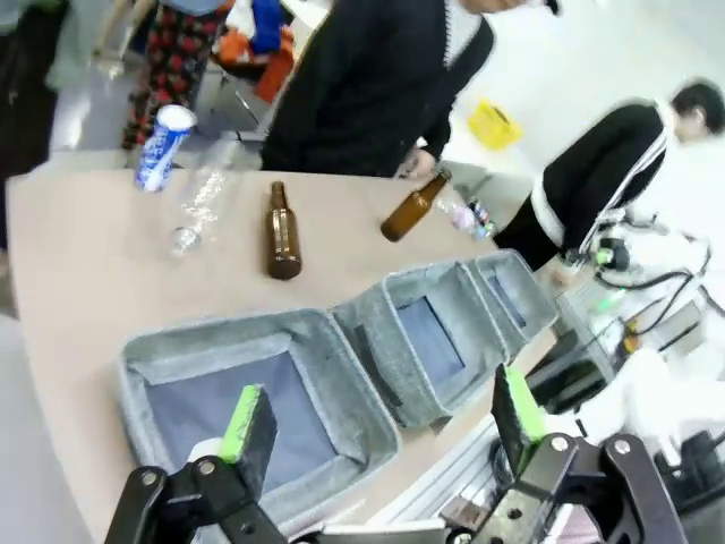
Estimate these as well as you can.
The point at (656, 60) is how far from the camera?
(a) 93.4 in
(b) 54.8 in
a
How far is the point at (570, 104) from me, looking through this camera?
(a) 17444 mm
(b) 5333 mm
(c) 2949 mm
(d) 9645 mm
c
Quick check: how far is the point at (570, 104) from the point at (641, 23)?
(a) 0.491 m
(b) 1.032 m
b
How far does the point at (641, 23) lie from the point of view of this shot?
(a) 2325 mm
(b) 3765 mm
a
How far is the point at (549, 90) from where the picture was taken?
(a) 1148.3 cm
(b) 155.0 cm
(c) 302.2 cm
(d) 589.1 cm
c
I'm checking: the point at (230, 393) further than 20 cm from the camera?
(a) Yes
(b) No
a
